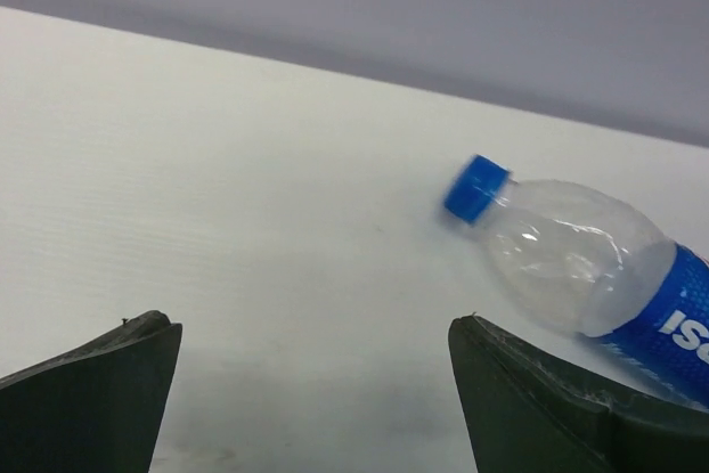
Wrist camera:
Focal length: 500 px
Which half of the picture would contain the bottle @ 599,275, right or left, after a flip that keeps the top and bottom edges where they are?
Left
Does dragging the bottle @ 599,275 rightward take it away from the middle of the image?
Yes
